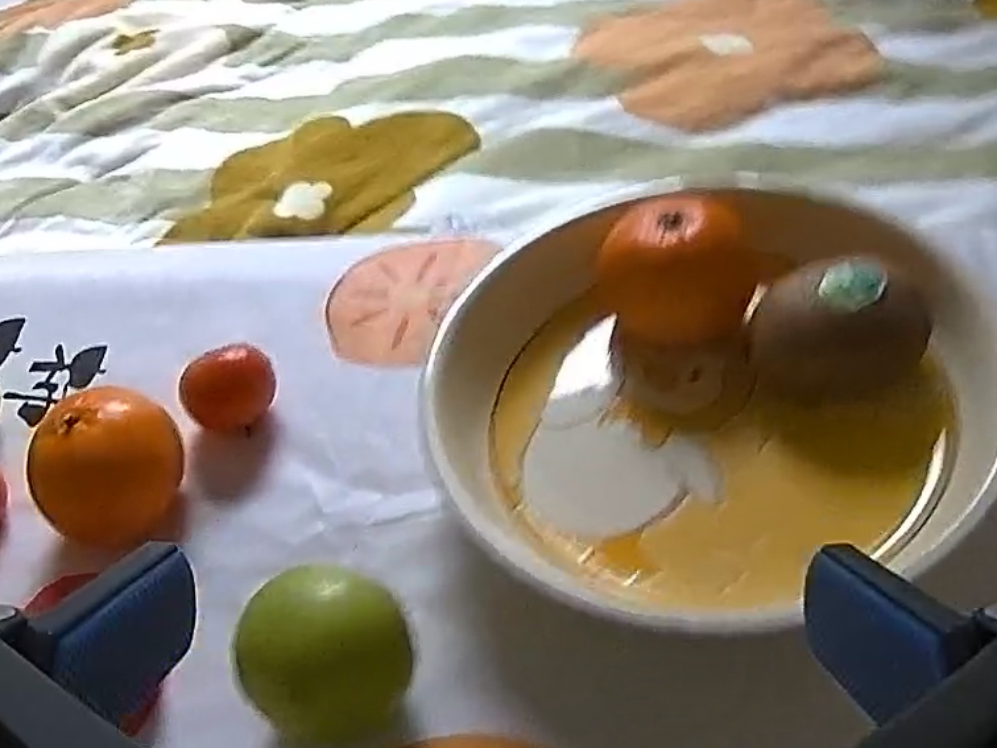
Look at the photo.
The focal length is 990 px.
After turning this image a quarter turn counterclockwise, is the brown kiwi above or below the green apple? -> above
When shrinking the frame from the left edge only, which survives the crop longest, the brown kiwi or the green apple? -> the brown kiwi
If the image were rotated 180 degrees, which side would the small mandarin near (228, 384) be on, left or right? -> right
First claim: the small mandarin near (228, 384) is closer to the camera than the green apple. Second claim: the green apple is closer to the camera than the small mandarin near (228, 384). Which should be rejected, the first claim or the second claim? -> the first claim
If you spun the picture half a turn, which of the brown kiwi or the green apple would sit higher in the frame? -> the green apple
